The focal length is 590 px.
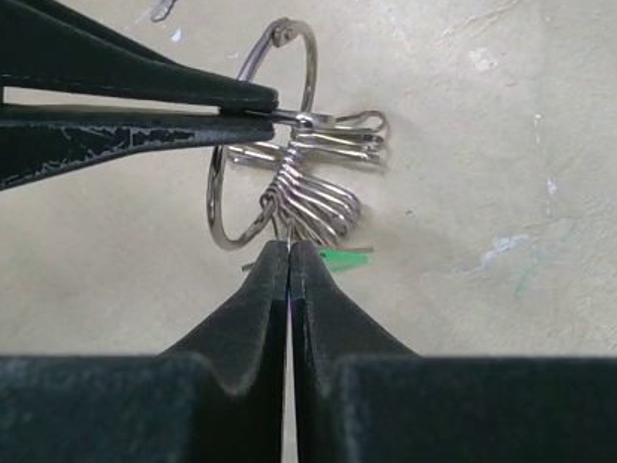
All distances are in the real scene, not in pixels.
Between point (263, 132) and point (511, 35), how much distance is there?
0.438 feet

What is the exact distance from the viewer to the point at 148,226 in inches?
10.86

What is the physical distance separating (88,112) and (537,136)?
16.7cm

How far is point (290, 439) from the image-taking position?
0.093 m

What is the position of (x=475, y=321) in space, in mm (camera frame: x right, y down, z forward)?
(61, 33, 219)

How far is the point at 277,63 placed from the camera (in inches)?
10.55

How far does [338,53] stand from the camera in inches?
10.16

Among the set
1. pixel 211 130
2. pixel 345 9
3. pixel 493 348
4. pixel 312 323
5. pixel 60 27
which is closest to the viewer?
pixel 312 323

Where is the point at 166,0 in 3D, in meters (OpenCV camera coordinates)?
(-0.074, -0.121, 0.298)

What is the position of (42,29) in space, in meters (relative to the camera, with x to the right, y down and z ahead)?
(-0.053, -0.040, 0.112)

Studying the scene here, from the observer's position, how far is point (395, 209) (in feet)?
0.775

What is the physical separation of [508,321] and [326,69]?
13.0cm

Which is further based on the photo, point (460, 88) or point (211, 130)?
point (460, 88)

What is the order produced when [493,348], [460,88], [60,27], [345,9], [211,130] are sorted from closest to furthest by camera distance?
[60,27] → [211,130] → [493,348] → [460,88] → [345,9]

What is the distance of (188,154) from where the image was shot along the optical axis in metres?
0.275

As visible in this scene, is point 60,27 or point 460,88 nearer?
point 60,27

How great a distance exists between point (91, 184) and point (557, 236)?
216 mm

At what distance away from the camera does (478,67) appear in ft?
0.771

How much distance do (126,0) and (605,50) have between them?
0.778 feet

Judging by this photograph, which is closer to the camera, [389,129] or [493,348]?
[493,348]

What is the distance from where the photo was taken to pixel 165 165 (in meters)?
0.279

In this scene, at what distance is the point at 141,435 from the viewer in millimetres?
32

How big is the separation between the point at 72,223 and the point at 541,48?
230mm
